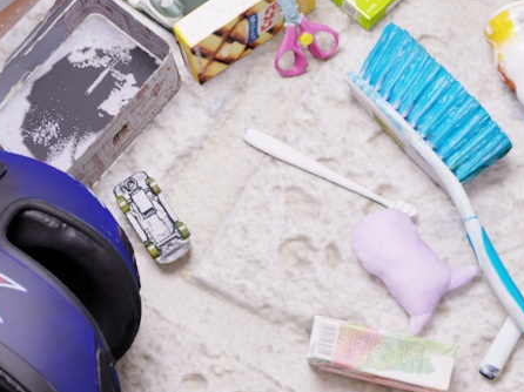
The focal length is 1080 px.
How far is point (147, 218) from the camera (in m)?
0.98
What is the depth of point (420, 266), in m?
0.93
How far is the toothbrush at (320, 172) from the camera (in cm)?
99.5
